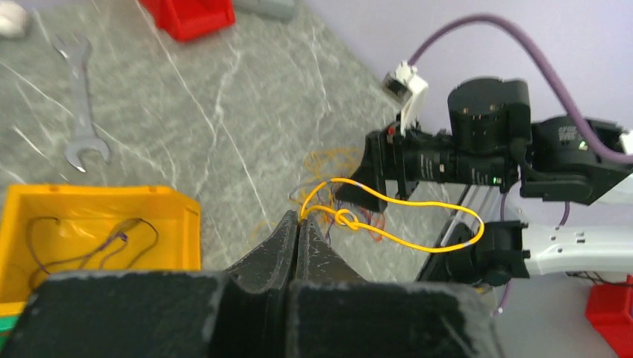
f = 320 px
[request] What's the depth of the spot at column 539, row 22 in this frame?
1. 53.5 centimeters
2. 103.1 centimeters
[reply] 1.
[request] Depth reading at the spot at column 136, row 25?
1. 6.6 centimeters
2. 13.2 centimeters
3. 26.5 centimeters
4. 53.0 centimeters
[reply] 4.
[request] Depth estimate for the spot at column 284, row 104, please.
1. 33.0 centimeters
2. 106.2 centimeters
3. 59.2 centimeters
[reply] 3.
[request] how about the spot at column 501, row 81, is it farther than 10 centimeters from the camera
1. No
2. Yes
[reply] 2.
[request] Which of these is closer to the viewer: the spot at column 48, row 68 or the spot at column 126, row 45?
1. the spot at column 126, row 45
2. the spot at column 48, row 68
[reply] 2.
